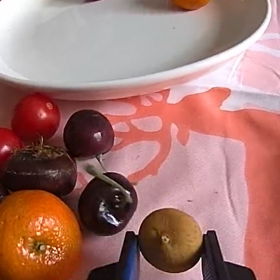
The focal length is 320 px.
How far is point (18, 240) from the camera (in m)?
0.112
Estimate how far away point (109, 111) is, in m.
0.203
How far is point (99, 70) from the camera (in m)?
0.222
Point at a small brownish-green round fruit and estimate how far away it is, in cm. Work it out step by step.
Pixel: (170, 247)
Edge pixels: (137, 234), (202, 246)
Apparent span = sqrt((202 - 137)^2 + (246 - 234)^2) = 66 px
Real span ≈ 2.4 cm
Distance = focal length * real span / apparent span = 320 * 2.4 / 66 = 11.6 cm
